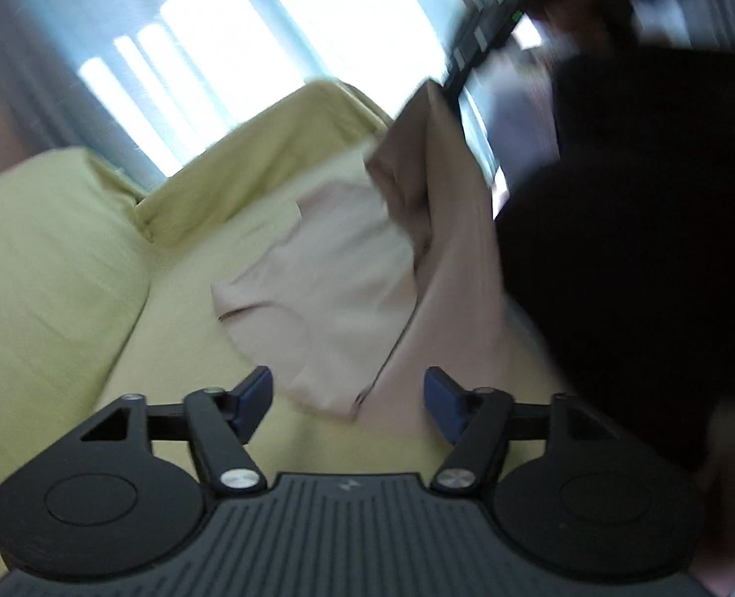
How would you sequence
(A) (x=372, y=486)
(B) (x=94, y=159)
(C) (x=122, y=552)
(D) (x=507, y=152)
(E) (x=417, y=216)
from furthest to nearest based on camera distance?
(B) (x=94, y=159), (D) (x=507, y=152), (E) (x=417, y=216), (A) (x=372, y=486), (C) (x=122, y=552)

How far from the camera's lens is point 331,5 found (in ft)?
2.262

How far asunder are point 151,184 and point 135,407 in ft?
3.312

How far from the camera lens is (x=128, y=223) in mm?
740

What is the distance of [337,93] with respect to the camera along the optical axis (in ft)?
2.239

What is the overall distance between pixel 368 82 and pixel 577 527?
0.974 m

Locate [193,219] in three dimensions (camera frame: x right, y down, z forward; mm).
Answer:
(-416, -188, 809)

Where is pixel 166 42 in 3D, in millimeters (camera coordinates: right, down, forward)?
(-502, -648, 672)

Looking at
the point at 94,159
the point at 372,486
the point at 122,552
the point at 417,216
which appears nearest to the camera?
the point at 122,552

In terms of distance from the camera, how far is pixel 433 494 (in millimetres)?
58

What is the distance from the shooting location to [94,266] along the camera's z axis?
59.4cm

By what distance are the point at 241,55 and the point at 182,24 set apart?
0.627 feet

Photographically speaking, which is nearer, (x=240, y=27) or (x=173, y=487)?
(x=173, y=487)

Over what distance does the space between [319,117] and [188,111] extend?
0.389 meters

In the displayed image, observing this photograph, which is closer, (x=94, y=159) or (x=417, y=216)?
(x=417, y=216)

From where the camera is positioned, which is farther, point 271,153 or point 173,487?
point 271,153

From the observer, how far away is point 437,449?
16.1 centimetres

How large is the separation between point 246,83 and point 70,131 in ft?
1.702

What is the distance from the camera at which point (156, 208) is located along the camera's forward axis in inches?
30.65

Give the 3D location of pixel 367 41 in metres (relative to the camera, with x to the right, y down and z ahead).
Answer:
(0.006, -0.630, 0.757)

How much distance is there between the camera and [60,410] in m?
0.405

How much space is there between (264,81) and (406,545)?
982mm

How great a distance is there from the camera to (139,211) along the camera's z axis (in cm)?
77.3
